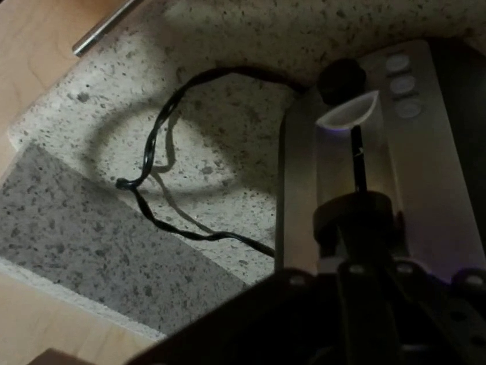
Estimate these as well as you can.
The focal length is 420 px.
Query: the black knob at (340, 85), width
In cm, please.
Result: 3
